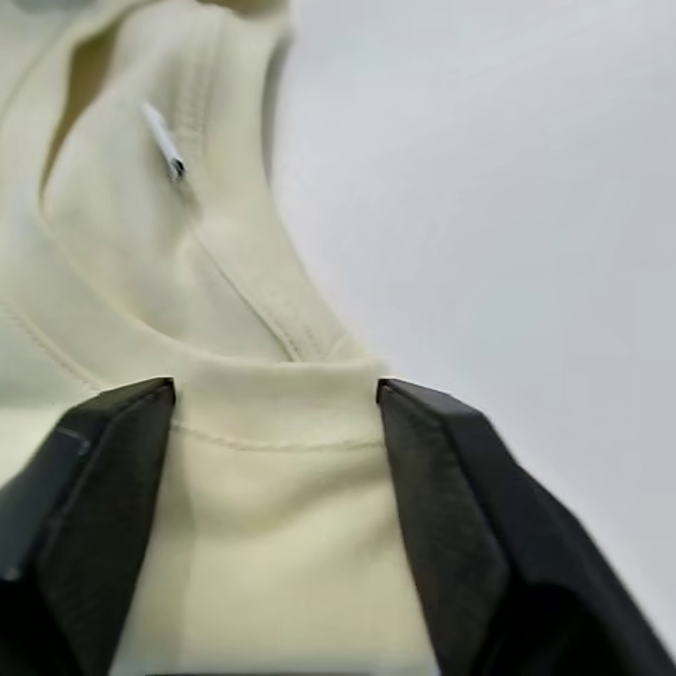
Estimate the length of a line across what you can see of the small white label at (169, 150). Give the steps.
Physical size ~ 2.5 cm
Edges: (147, 103), (182, 178)
Apparent size = sqrt((182 - 147)**2 + (178 - 103)**2) = 83 px
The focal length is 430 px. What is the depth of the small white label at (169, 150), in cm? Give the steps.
Distance = focal length * physical size / apparent size = 430 * 2.5 / 83 = 13.0 cm
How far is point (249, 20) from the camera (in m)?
0.137
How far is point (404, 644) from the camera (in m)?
0.077
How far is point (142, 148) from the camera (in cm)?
12.0
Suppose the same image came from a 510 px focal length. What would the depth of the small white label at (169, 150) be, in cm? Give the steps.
Distance = focal length * physical size / apparent size = 510 * 2.5 / 83 = 15.4 cm
